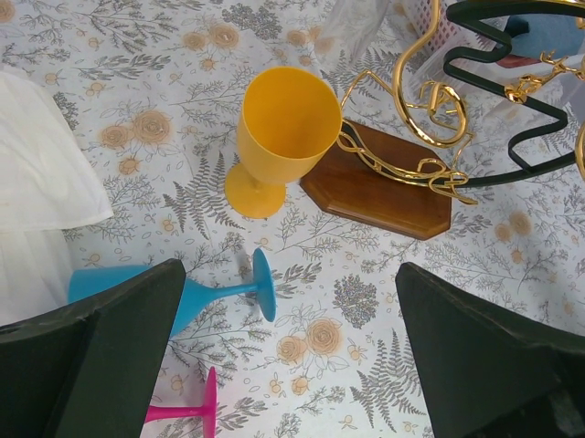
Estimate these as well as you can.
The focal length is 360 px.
How far are the fingers' ends from the yellow goblet (millimeters)? No need to be exact.
Answer: 212 mm
